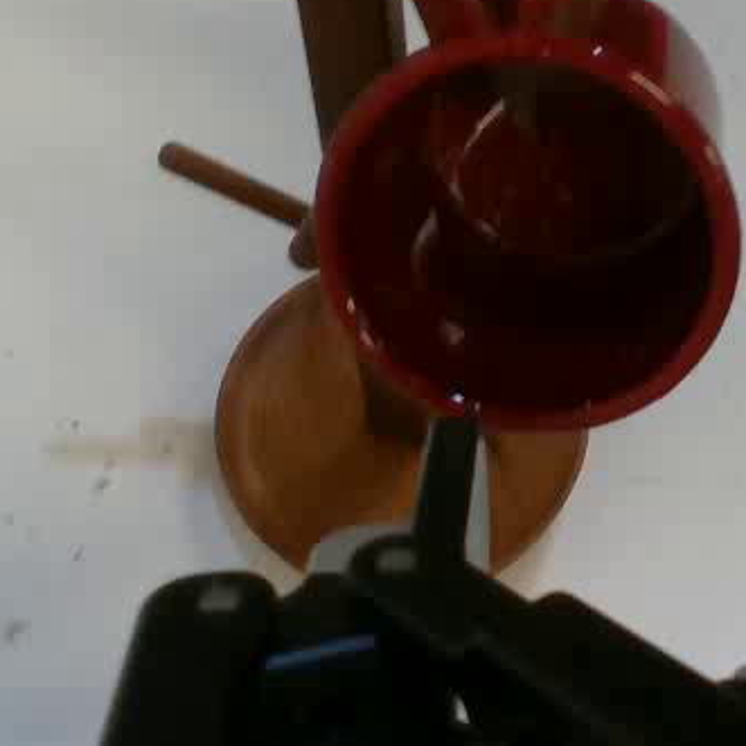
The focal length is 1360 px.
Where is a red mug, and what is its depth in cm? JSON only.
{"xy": [528, 235], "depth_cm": 39.4}
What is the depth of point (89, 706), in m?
0.49
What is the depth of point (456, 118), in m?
0.38
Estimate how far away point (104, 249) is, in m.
0.60
